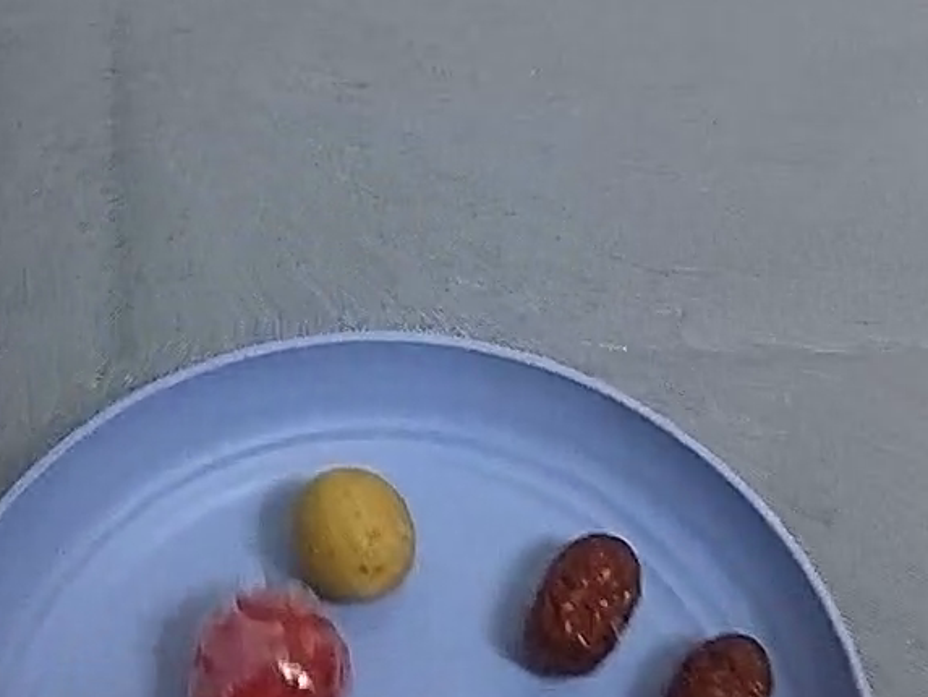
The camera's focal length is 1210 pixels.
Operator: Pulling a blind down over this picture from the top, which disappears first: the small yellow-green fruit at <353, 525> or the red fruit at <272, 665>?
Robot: the small yellow-green fruit
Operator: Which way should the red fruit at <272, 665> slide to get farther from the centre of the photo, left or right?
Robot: left
